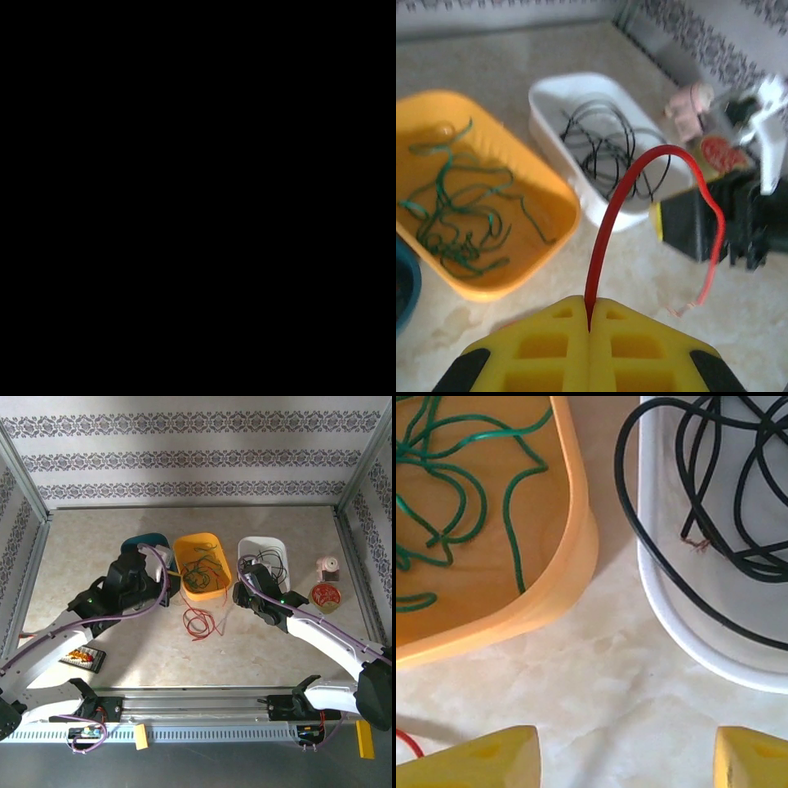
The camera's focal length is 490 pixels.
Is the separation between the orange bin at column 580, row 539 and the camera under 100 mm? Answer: no
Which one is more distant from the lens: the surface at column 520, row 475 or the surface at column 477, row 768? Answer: the surface at column 520, row 475
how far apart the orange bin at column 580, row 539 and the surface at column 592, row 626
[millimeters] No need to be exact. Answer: 66 mm
